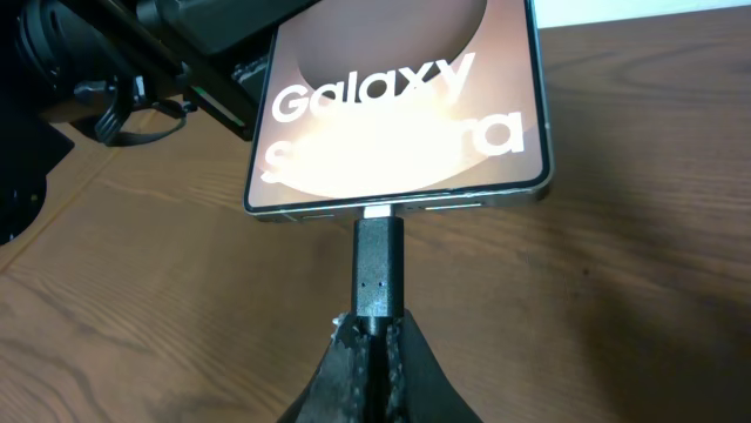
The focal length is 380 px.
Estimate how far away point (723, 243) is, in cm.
26.5
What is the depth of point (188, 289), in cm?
43.1
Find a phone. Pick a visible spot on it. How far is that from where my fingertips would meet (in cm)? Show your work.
Where the fingertips would meet: pixel (371, 350), depth ≈ 9.5 cm
Phone: pixel (405, 125), depth ≈ 9.3 cm
Ahead = object depth - fingertip depth = 9.3 - 9.5 = -0.2 cm
Right of the fingertips ≈ 0.8 cm
Down from the fingertips ≈ -5.5 cm
Distance = √(ahead² + right² + down²) = √((-0.2)² + 0.8² + (-5.5)²) = 5.6 cm
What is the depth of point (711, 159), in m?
0.304
